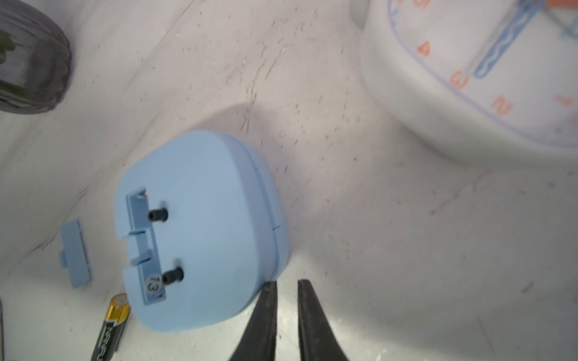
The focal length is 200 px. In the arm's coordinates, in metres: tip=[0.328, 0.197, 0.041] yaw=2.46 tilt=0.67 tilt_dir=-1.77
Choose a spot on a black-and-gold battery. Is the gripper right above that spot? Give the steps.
Black-and-gold battery: at (119, 307)
Going straight down, the gripper lands at: (301, 273)
Offset right in the image ≈ -0.148 m
Offset up in the image ≈ -0.039 m
Image right, in the arm's axes = (cos(yaw), sin(yaw)) = (cos(2.46), sin(2.46)) = (-0.777, 0.630)
Image up, in the arm's axes = (-sin(yaw), cos(yaw)) = (-0.630, -0.777)
Move = offset right · image right + offset up · image up = -0.148 · (-0.777, 0.630) + (-0.039) · (-0.630, -0.777) = (0.140, -0.063) m
Target = tip + move = (0.328, 0.197) + (0.140, -0.063) = (0.468, 0.134) m
Distance to move = √(0.140² + (-0.063)²) = 0.154 m
Lined up (within 0.02 m)? 0.154 ≥ 0.02, so no
